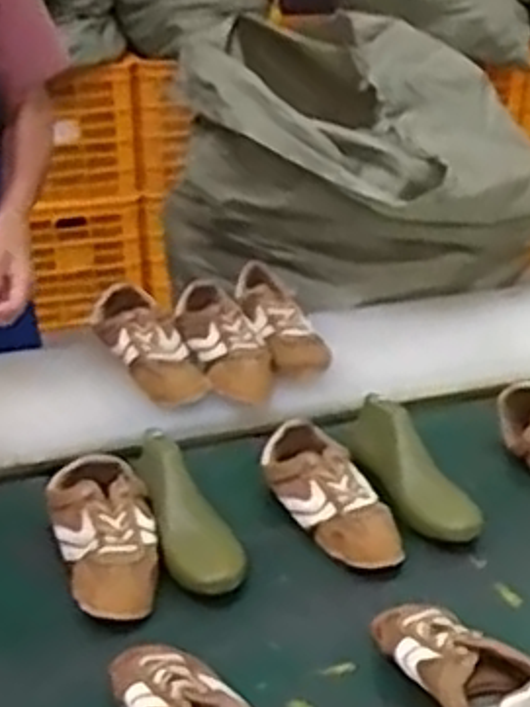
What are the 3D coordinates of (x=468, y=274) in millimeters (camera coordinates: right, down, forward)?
(307, -119, 1725)

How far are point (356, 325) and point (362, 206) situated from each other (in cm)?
16.1

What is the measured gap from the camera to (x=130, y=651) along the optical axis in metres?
0.999

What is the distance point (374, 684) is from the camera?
98.9 cm

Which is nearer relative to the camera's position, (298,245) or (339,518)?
(339,518)

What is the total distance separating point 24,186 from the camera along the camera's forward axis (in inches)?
56.78

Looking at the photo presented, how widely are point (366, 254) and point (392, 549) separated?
2.015ft

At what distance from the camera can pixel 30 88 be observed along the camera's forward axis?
4.725 ft

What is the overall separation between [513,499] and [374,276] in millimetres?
497

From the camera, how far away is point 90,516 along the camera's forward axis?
112.9 centimetres

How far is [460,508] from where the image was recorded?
1185 millimetres

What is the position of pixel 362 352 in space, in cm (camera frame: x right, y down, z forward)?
(13.0, -0.1, 151.3)

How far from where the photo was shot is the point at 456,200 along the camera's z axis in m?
1.560

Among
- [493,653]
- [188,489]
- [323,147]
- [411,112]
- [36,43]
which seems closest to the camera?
[493,653]

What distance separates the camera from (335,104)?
1970 mm

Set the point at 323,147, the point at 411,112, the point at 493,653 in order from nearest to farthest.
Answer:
the point at 493,653 → the point at 323,147 → the point at 411,112

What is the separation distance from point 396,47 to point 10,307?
92.9 cm

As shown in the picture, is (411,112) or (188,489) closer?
(188,489)

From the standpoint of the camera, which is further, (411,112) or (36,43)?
(411,112)

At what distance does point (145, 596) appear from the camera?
3.544 feet

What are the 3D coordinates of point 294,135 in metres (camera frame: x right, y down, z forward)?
(0.042, -0.294, 1.608)

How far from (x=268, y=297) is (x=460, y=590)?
0.501 meters

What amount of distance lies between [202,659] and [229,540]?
0.165 meters
